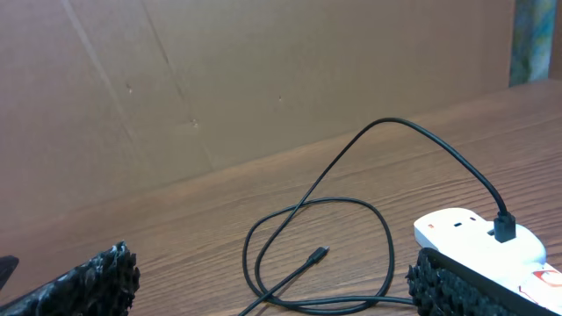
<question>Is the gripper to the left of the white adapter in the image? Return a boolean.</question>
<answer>True</answer>
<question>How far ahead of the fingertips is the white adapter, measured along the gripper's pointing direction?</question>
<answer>16 cm.</answer>
